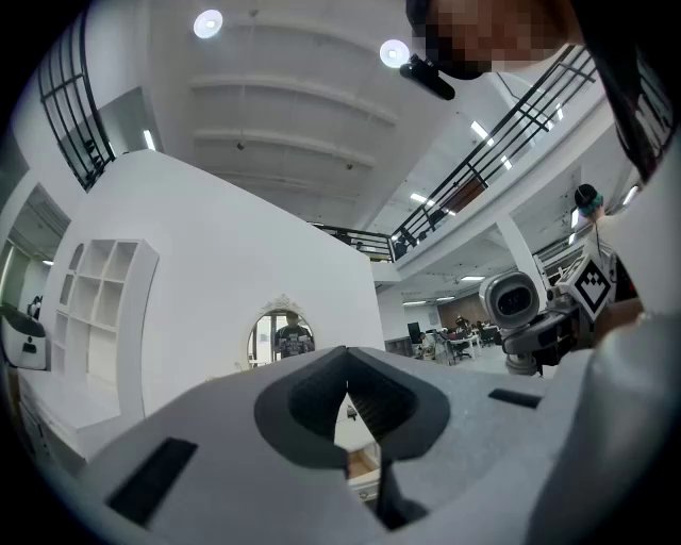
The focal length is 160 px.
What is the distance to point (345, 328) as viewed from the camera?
1192 millimetres

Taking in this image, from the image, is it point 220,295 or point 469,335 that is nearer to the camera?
point 220,295

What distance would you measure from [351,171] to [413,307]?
535.5 centimetres

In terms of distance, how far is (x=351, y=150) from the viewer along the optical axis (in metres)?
4.064

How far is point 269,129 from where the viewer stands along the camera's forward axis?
3.195 meters

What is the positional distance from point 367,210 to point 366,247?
7.836 ft

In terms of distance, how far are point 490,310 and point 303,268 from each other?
121.1 centimetres

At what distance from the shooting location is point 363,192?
214.06 inches

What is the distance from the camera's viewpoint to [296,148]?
149.94 inches

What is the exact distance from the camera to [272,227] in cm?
130.7

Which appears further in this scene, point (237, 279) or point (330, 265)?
point (330, 265)

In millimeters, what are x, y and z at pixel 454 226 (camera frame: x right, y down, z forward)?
(1991, -792, 2475)

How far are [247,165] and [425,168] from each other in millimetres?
5534

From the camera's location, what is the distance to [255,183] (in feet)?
14.797

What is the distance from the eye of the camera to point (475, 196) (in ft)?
7.327

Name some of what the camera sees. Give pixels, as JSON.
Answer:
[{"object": "oval mirror", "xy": [282, 336]}]

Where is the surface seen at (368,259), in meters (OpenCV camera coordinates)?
(0.255, -0.113, 1.584)

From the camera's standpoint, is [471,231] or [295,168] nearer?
[471,231]
